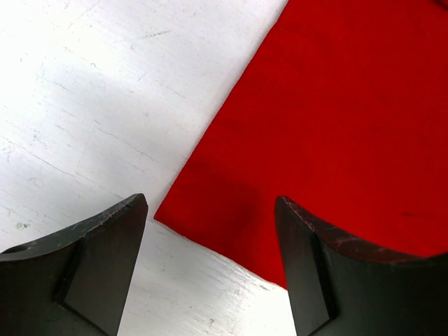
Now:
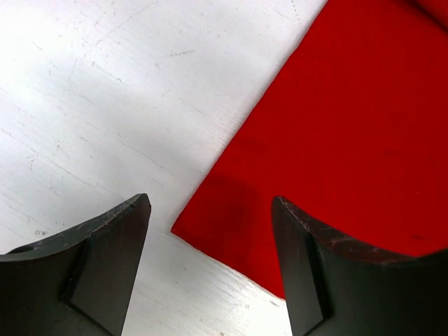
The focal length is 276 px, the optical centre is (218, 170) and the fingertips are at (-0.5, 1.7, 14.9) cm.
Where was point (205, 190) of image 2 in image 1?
[188, 174]
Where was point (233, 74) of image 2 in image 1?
[211, 53]
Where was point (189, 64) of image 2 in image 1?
[165, 45]
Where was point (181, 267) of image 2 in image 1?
[167, 254]
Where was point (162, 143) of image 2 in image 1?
[141, 128]
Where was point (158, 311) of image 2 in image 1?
[146, 300]
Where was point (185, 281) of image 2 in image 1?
[172, 268]
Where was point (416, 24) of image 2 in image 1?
out of view
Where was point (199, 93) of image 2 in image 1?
[177, 75]
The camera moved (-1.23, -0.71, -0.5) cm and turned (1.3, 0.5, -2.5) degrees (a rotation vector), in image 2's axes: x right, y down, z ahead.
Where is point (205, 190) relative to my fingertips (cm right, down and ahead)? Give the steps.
In image 1: (188, 174)
Lens distortion: small
Without the rotation = (188, 174) rotated by (-1.3, -0.5, 2.5) degrees = (185, 179)
Parallax in x = 185 - 205 = -20 px
Pixels from centre = 185 - 218 = -33 px
Depth = (focal length * move right - pixels from centre * move ahead) / parallax = (276 * (-1.23) - (-33) * (-0.5)) / (-20) = (-339.48 - 16.5) / (-20) = -355.98 / (-20) = 17.8 cm
Right of the camera = (x - centre x) * depth / focal length = (205 - 218) * 17.8 / 276 = -0.8 cm
Down from the camera = (y - centre y) * depth / focal length = (190 - 170) * 17.8 / 276 = 1.3 cm
From the fingertips = (right, down, depth) - fingertips = (-0.8, 1.3, 17.8) - (-0.5, 1.7, 14.9) = (-0.3, -0.4, 2.9) cm
Between the fingers? no
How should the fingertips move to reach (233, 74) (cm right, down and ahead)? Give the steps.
In image 1: (211, 53)
Lens distortion: small
Without the rotation = (211, 53) rotated by (-1.3, -0.5, 2.5) degrees = (214, 60)
Parallax in x = 214 - 233 = -19 px
Pixels from centre = 214 - 218 = -4 px
Depth = (focal length * move right - pixels from centre * move ahead) / parallax = (276 * (-1.23) - (-4) * (-0.5)) / (-19) = (-339.48 - 2) / (-19) = -341.48 / (-19) = 18.0 cm
Right of the camera = (x - centre x) * depth / focal length = (233 - 218) * 18.0 / 276 = 1.0 cm
Down from the camera = (y - centre y) * depth / focal length = (74 - 170) * 18.0 / 276 = -6.3 cm
From the fingertips = (right, down, depth) - fingertips = (1.0, -6.3, 18.0) - (-0.5, 1.7, 14.9) = (1.5, -8.0, 3.1) cm
Between the fingers? no
